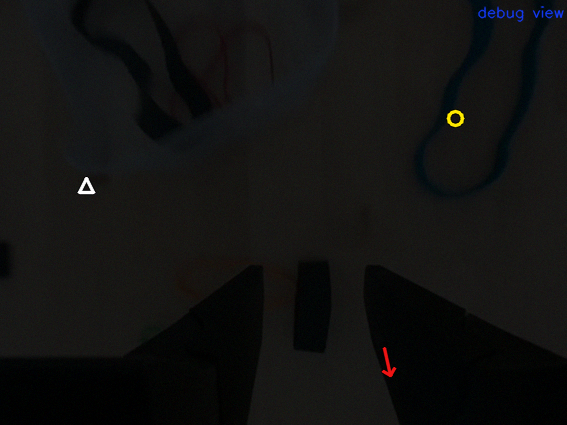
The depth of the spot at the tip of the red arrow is 8.9 centimetres.
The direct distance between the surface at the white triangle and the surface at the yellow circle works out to 23.4 centimetres.
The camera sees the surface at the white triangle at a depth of 24.7 centimetres.
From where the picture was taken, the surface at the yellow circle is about 22.4 centimetres away.
